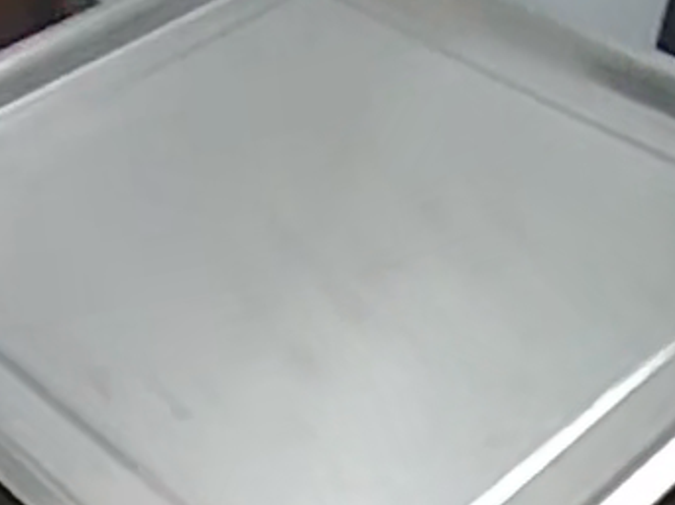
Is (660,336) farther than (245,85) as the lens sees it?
No

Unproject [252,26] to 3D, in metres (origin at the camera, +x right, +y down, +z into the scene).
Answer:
(-0.048, -0.123, 0.720)

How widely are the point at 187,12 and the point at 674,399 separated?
364 millimetres

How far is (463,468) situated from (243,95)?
25.6 cm

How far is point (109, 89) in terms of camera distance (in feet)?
2.23

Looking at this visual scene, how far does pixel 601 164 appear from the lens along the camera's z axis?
60.9 centimetres

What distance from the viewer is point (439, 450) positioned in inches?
19.36

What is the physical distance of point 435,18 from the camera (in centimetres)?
70.8

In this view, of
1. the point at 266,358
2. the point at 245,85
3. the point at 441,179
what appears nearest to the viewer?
the point at 266,358

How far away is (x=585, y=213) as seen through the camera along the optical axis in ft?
1.91

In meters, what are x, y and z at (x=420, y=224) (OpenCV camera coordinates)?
(0.035, -0.011, 0.570)

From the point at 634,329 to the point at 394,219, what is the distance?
0.365 feet

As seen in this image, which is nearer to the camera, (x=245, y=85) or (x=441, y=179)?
(x=441, y=179)

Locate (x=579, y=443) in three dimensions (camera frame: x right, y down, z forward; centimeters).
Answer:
(8.7, 7.0, 48.1)

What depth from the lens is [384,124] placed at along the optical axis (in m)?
0.63

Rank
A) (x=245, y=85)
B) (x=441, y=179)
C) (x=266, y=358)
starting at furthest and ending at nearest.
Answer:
(x=245, y=85) > (x=441, y=179) > (x=266, y=358)

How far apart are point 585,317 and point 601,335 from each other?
0.01 metres

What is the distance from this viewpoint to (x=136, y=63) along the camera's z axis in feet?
2.27

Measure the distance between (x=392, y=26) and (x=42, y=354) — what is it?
0.29 metres

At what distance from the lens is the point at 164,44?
70.4cm

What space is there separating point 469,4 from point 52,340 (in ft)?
1.03

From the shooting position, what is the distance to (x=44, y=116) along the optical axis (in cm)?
65.9
